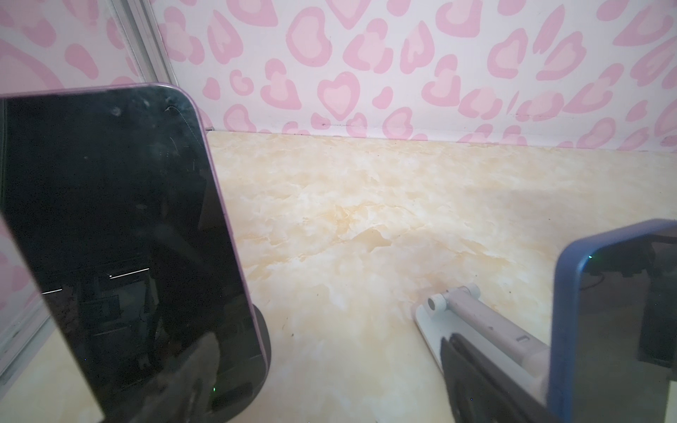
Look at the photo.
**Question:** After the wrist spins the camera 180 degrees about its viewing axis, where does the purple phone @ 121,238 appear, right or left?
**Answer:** right

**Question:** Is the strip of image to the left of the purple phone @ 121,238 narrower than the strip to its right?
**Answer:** yes

